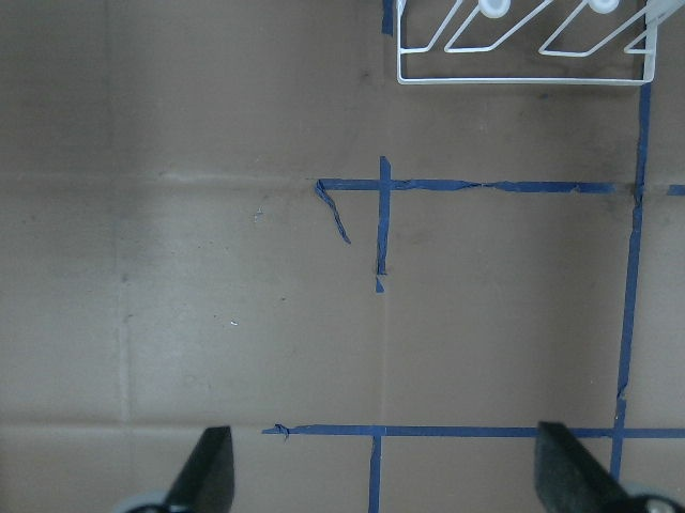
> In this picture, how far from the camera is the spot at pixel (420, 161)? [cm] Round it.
Approximately 46 centimetres.
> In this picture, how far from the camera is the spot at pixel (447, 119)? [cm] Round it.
Approximately 46 centimetres.
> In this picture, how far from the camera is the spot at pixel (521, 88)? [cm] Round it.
Approximately 45 centimetres.
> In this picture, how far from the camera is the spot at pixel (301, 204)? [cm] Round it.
Approximately 47 centimetres.
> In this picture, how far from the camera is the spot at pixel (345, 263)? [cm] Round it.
Approximately 47 centimetres.
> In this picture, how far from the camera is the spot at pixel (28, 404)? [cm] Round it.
Approximately 49 centimetres.
